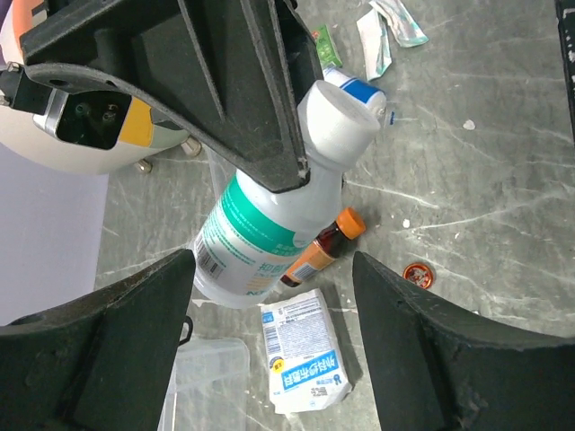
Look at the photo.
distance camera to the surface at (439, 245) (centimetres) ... 31.7
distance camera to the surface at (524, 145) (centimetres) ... 29.3
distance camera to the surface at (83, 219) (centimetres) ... 66.2
